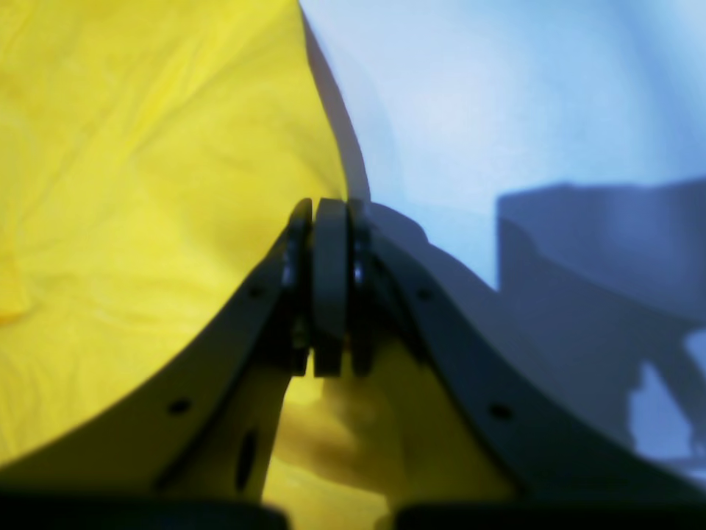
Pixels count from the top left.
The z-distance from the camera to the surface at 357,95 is 127 millimetres.
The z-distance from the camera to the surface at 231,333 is 72 millimetres.
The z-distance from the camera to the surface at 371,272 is 92 millimetres.
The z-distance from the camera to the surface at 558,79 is 108 millimetres.
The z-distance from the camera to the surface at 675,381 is 111 millimetres.
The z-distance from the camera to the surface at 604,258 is 112 millimetres.
